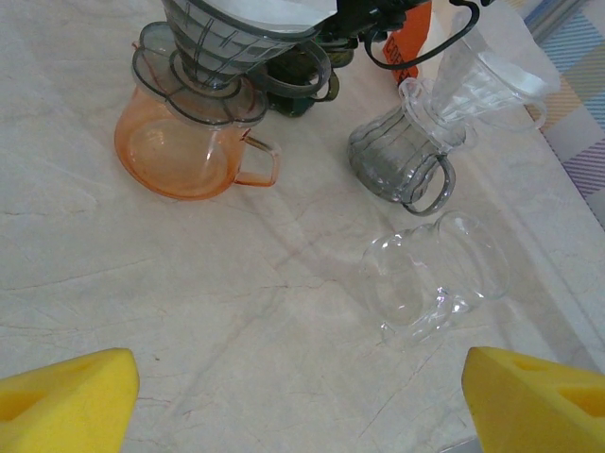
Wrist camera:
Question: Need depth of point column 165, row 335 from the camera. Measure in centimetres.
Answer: 24.8 centimetres

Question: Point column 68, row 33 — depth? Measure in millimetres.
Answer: 335 millimetres

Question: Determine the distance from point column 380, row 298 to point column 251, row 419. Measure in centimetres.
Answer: 16.2 centimetres

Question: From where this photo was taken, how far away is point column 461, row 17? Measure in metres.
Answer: 0.294 metres

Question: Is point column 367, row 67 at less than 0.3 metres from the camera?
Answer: no

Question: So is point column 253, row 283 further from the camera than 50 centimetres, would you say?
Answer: no

